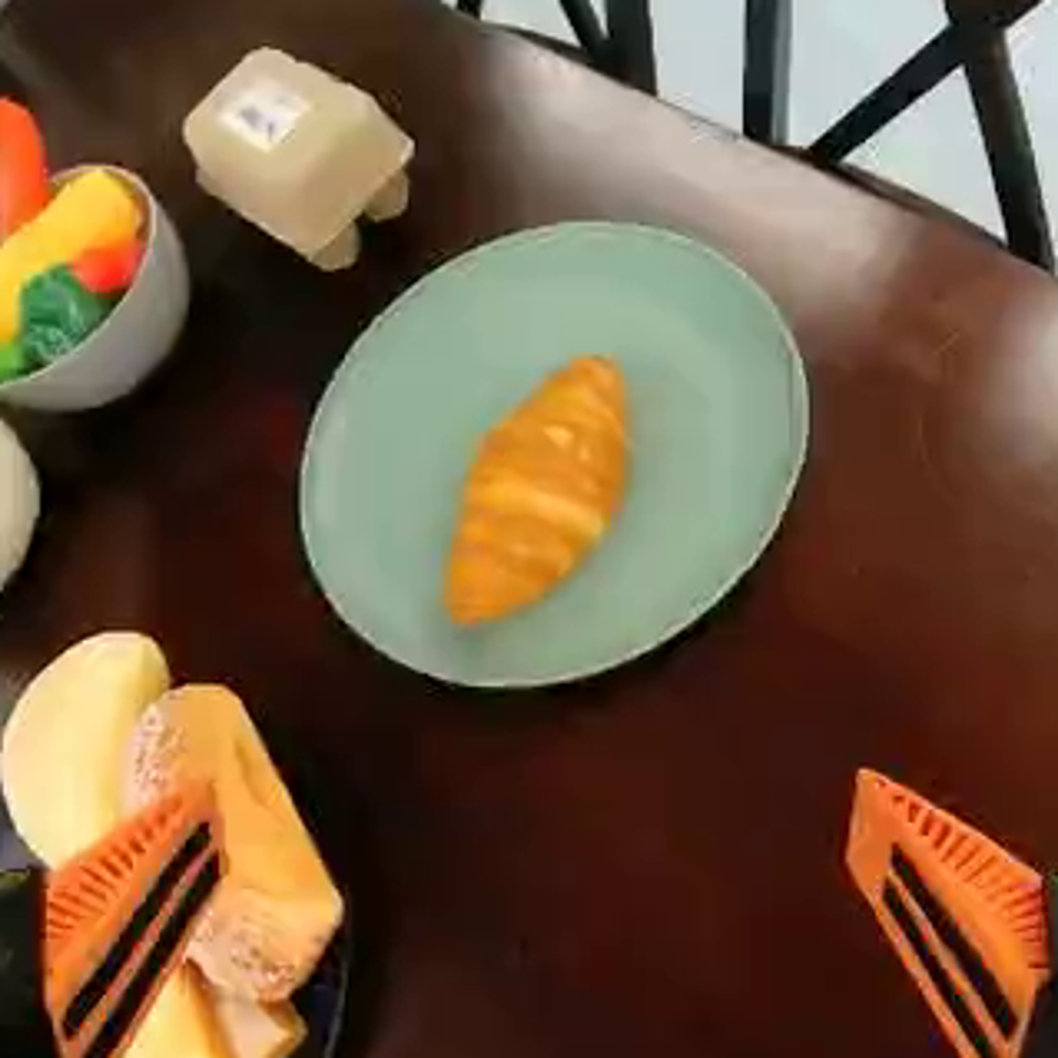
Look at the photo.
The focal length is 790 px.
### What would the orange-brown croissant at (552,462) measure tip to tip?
14cm

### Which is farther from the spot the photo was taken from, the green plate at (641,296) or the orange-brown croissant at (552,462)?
The green plate

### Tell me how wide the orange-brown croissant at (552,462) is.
7cm

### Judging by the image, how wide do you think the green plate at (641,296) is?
26cm

